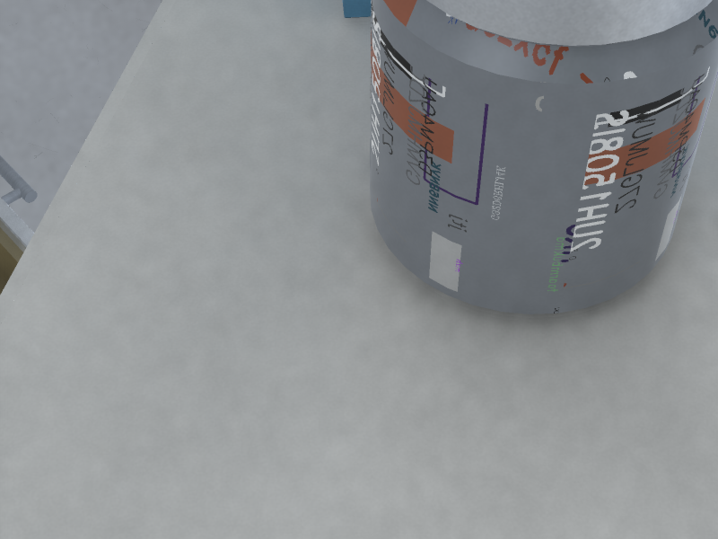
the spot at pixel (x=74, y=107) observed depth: 126.1 centimetres
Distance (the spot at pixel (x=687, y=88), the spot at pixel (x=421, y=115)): 5.6 centimetres
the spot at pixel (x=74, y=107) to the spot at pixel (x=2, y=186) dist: 12.0 centimetres
